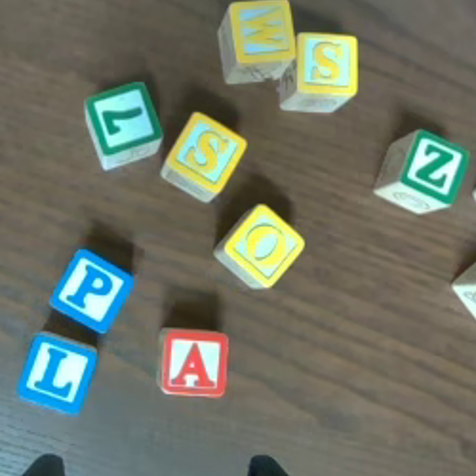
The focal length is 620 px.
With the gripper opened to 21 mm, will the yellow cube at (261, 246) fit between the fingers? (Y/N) N
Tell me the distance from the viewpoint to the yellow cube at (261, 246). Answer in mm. 293 mm
